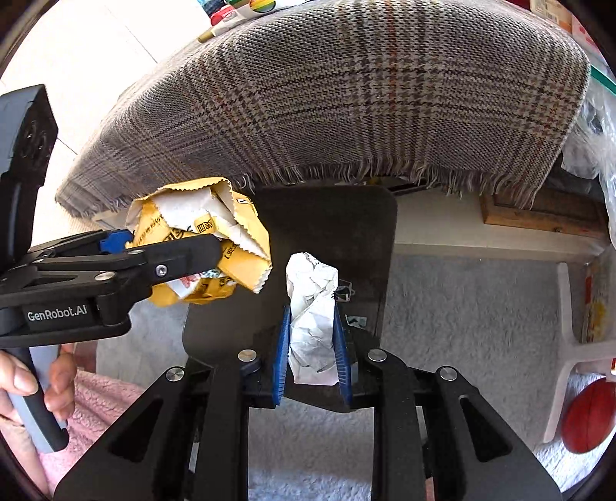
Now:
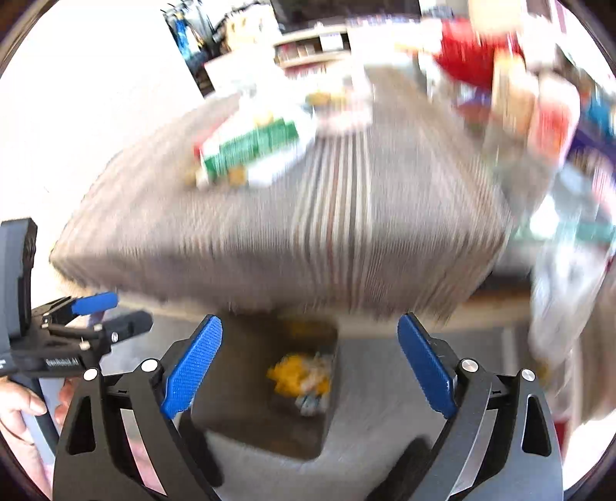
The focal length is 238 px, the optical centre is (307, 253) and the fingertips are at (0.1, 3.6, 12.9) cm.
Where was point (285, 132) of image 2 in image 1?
out of view
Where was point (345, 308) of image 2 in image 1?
[407, 174]
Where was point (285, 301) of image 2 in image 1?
[322, 161]
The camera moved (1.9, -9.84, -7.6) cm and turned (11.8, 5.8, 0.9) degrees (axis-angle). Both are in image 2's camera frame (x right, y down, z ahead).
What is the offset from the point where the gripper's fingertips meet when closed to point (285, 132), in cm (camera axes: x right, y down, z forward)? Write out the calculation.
In image 1: out of view, so can't triangulate
Depth by eye ≈ 19.2 cm
Right of the camera ≈ -1.9 cm
Down from the camera ≈ -10.8 cm
From the fingertips = (right, down, depth) - fingertips = (-1.9, -10.8, 19.2) - (0.1, 3.6, 12.9) = (-2.0, -14.4, 6.3) cm
Is that point where the fingertips would close? no
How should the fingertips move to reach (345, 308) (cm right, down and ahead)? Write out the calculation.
In image 1: (407, 174)
Lens distortion: too large to triangulate
Depth by eye ≈ 28.1 cm
Right of the camera ≈ 4.6 cm
Down from the camera ≈ 6.7 cm
From the fingertips = (right, down, depth) - fingertips = (4.6, 6.7, 28.1) - (0.1, 3.6, 12.9) = (4.5, 3.1, 15.2) cm
Is that point where the fingertips would close? no
